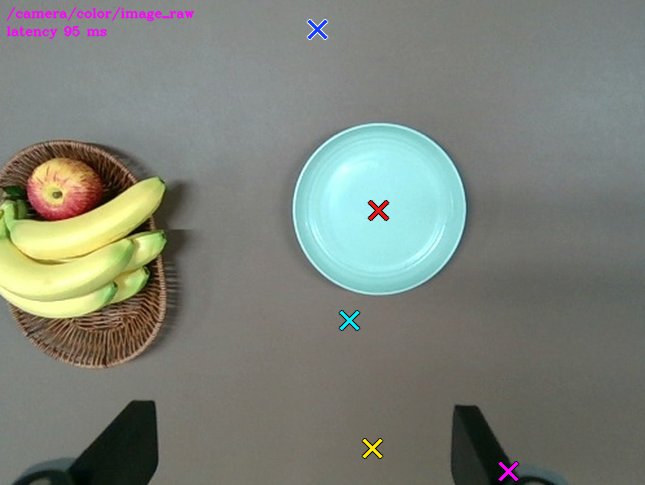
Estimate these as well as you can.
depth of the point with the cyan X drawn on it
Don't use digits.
Twenty-five inches
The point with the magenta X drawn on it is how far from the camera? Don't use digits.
Five inches
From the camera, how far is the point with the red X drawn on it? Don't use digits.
Twenty-three inches
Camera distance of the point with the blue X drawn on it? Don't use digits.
Twenty-two inches
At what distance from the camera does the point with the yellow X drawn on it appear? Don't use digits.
Twenty-six inches
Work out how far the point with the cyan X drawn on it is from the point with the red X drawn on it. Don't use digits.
Six inches
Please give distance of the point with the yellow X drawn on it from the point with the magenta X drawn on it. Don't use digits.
Twenty-three inches
